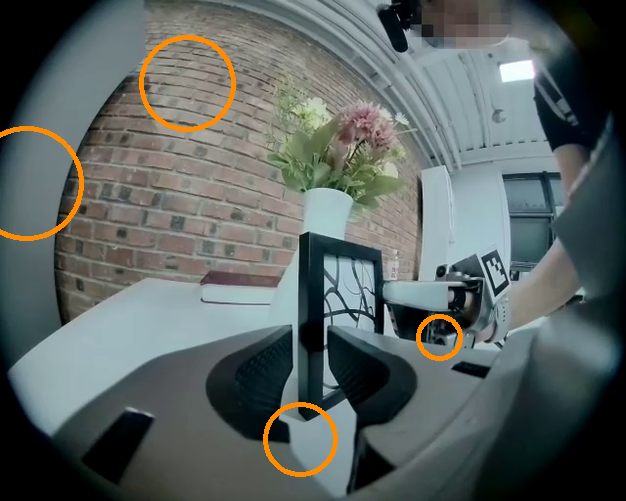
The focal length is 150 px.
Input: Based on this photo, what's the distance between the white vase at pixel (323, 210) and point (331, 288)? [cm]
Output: 7.6
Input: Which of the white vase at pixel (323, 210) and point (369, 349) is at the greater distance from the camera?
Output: white vase at pixel (323, 210)
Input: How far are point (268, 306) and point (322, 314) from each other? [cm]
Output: 25.6
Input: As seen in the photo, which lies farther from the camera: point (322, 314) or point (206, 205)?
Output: point (206, 205)
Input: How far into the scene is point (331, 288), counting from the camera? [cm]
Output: 11.9
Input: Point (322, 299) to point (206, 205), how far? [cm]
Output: 46.0
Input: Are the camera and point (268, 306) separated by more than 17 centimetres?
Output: yes
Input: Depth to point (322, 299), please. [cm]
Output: 10.7
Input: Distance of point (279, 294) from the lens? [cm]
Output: 14.1
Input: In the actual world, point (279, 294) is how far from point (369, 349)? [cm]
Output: 10.0
